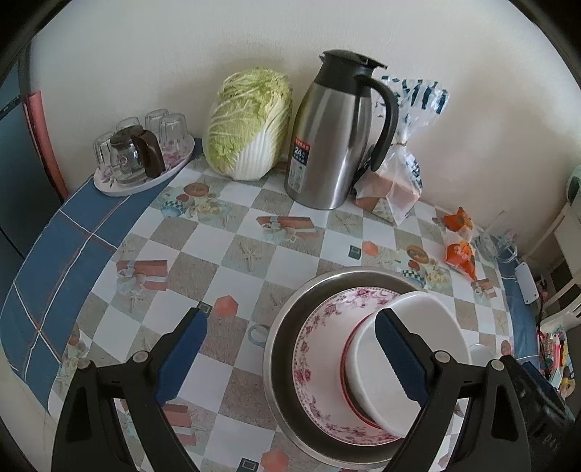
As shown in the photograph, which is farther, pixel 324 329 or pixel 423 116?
pixel 423 116

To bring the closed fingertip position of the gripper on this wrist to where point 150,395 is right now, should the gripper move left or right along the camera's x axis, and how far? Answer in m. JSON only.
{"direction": "left", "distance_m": 0.044}

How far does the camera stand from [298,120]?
309 mm

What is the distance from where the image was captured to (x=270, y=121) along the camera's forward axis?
0.31 meters

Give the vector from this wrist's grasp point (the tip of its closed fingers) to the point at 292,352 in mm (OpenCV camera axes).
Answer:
(3, 64, 67)

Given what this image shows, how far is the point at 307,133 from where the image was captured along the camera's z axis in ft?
1.01

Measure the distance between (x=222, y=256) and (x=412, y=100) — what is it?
0.38m

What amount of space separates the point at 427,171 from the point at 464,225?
0.505 feet

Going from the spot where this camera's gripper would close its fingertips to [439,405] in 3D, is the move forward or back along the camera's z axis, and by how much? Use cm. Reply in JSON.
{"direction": "back", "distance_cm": 8.6}

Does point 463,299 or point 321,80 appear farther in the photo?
point 463,299

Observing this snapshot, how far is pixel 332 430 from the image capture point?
153 millimetres

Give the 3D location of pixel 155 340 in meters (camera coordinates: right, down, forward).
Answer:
(-0.167, 0.114, 0.224)

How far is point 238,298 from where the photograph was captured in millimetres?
278

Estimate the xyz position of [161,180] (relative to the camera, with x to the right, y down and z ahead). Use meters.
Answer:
(-0.262, -0.141, 0.384)

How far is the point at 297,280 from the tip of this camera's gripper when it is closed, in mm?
177

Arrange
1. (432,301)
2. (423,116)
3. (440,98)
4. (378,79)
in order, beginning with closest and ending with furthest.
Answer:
1. (432,301)
2. (440,98)
3. (423,116)
4. (378,79)

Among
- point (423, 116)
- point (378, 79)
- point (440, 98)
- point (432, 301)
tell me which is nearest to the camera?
point (432, 301)

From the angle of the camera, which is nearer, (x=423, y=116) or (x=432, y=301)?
(x=432, y=301)

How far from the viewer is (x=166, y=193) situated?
0.37m

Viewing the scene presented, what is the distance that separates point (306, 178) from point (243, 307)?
22.9 cm

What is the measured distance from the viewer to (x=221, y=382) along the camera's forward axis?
0.695ft

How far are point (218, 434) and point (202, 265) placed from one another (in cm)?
22.3

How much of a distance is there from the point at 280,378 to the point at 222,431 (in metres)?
0.10

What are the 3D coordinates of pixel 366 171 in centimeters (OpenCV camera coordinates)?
(13.5, -13.8, 36.0)

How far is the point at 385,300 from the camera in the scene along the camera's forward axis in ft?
0.82

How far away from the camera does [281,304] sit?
283mm

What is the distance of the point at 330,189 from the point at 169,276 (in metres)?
0.29
